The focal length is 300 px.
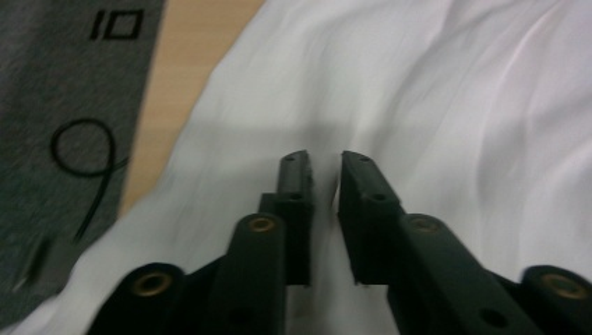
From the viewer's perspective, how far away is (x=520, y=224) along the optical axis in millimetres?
111

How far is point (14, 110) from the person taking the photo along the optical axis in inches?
32.38

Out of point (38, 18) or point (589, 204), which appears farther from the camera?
point (38, 18)

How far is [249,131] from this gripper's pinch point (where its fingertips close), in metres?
0.037

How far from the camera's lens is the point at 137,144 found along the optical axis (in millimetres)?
130

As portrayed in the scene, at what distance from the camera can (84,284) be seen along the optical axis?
95 millimetres

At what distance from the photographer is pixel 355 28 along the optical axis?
5.87 inches

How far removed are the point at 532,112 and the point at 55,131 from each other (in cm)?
100.4

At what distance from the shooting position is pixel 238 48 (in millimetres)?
146

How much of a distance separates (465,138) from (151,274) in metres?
0.126

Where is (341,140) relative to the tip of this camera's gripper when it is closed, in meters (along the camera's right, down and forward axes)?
(0.008, -0.017, 0.008)

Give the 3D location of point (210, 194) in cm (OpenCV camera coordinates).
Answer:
(-3.0, 1.0, 10.8)

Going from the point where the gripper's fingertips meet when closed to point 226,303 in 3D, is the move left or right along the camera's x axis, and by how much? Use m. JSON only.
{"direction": "left", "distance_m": 0.022}

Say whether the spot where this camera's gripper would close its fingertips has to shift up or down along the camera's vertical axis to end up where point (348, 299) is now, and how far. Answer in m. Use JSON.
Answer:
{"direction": "down", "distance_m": 0.036}

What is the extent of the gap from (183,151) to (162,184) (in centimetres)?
1.8

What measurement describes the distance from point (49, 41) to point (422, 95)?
1178mm

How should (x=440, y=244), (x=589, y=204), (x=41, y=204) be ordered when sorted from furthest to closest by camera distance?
(x=41, y=204), (x=589, y=204), (x=440, y=244)

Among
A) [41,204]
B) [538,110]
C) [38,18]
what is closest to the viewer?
[538,110]

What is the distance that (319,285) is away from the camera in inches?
3.90

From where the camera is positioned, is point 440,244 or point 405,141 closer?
point 440,244

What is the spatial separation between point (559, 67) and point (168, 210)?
0.614 ft

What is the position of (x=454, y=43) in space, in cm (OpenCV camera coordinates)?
(7.8, -6.0, 14.6)

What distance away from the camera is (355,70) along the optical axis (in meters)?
0.136

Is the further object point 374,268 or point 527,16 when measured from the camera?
point 527,16

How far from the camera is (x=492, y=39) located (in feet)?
0.486

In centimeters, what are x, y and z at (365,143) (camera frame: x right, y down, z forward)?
(2.8, -1.0, 12.1)

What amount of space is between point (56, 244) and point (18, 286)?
104 mm
